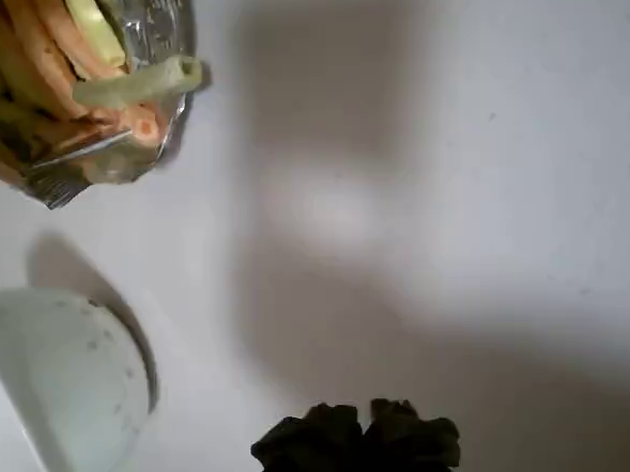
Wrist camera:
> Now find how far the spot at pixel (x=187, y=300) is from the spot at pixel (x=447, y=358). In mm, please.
101
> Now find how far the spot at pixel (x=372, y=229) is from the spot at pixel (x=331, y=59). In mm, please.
43
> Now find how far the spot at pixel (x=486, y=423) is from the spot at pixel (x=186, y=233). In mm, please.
113
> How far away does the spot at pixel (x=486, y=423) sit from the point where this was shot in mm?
143
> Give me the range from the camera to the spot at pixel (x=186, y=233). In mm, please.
192
